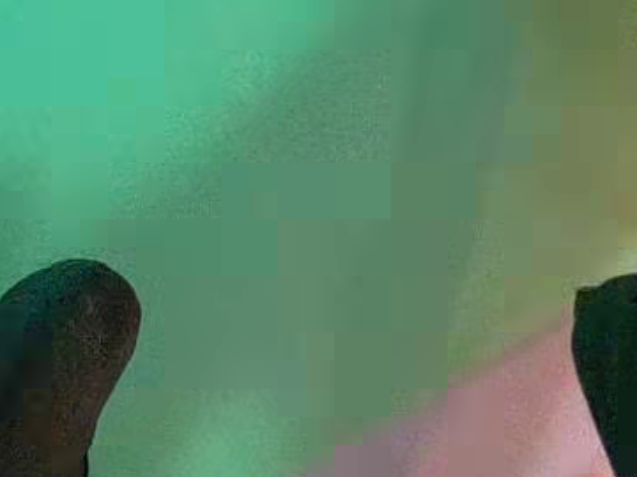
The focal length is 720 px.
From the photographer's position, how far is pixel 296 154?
26.5 centimetres

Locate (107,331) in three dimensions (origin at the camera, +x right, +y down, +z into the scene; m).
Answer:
(-0.027, 0.012, 0.090)

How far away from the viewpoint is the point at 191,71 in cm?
22.8

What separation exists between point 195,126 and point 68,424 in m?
0.17

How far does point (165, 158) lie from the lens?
236mm

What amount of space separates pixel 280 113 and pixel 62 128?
2.99 inches

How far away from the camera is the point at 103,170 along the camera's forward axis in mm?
226

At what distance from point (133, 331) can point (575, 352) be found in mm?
61

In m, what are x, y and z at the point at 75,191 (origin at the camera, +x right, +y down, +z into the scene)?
(-0.076, -0.014, 0.224)

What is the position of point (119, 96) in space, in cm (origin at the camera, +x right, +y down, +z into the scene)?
(-6.0, -4.3, 21.8)

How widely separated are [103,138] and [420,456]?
277mm

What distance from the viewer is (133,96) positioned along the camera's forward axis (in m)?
0.22

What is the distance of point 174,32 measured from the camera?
0.22m

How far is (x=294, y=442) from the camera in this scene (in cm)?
34.3

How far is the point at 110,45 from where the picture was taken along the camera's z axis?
0.21m

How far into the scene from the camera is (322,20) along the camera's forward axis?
24.7cm

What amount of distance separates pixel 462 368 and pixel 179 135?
0.23 m
